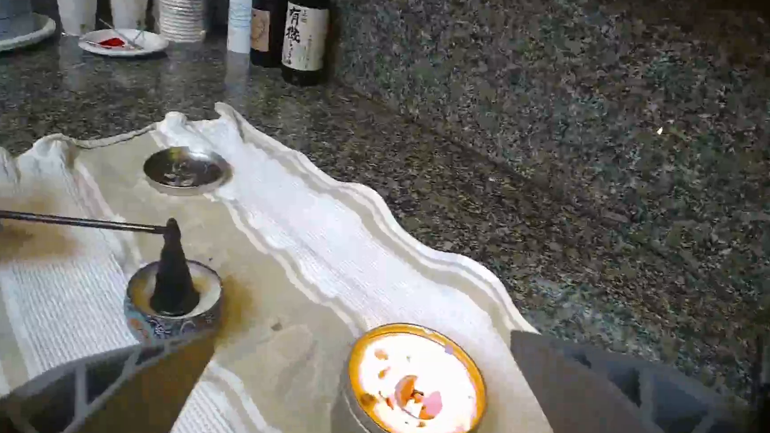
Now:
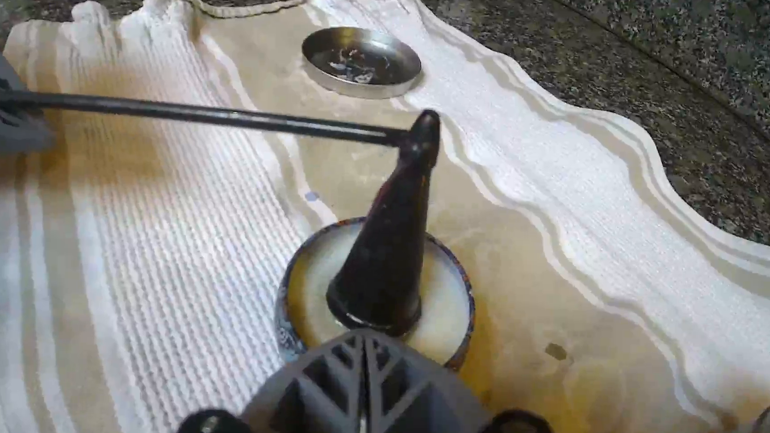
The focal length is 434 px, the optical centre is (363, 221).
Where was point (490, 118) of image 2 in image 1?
[274, 197]
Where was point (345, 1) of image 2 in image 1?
[180, 126]
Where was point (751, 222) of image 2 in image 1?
[470, 240]
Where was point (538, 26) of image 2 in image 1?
[338, 121]
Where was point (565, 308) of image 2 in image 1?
[291, 304]
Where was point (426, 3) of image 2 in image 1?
[247, 117]
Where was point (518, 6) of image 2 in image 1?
[327, 107]
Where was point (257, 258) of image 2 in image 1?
[104, 296]
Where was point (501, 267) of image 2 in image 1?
[255, 287]
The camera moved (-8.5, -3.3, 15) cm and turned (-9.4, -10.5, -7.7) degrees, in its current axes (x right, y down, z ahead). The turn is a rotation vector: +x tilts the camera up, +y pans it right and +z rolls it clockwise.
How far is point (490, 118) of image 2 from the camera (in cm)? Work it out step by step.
In image 1: (274, 197)
Lens distortion: small
With the camera's turn undone = (274, 197) rotated by (9.4, 10.5, 7.7) degrees = (362, 119)
Shift in x = 362 − 490 = -128 px
Pixels from centre = 362 − 363 = -1 px
Depth = (focal length × move right − pixels from centre × move ahead) / shift = (434 × (-8.5) − (-1) × 15) / (-128) = (-3689 − (-15)) / (-128) = -3674 / (-128) = 28.7 cm
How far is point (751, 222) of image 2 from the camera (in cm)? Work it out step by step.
In image 1: (470, 240)
Lens distortion: too large to triangulate
Depth ≈ 27.2 cm
